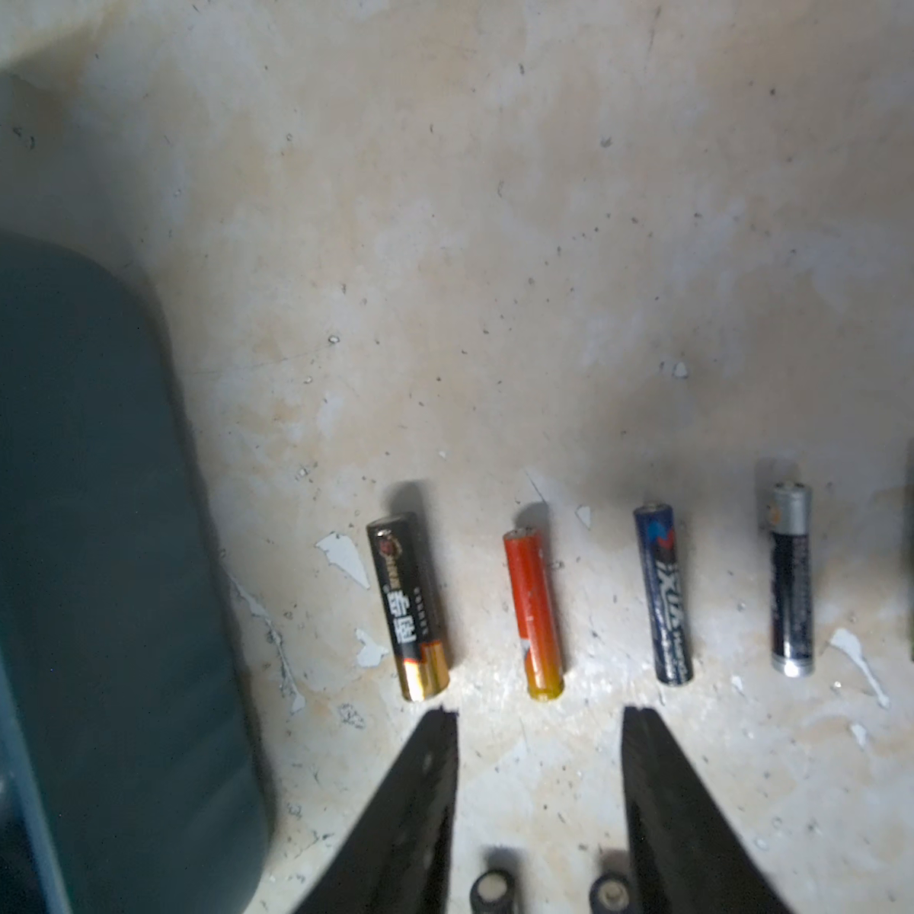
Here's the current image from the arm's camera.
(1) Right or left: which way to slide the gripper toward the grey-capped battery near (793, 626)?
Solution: Easy: right.
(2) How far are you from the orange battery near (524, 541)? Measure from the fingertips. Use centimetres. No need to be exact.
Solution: 5 centimetres in a straight line.
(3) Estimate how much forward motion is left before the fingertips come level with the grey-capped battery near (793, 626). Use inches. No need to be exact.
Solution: Estimated 1 inch.
